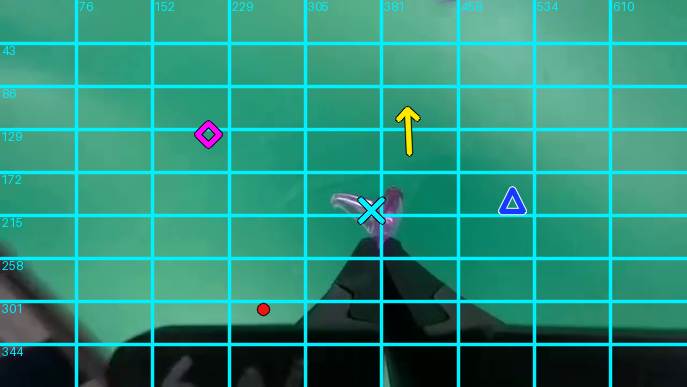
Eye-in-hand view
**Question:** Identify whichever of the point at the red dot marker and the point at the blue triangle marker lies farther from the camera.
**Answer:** The point at the red dot marker, by depth.

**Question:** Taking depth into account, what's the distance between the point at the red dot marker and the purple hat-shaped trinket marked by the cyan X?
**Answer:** 2.6 inches or so.

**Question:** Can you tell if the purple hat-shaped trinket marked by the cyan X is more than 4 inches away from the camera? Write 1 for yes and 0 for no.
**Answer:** 1

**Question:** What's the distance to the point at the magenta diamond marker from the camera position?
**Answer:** Maybe 5.8 inches.

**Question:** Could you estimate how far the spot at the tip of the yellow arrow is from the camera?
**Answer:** That's 5.0 inches.

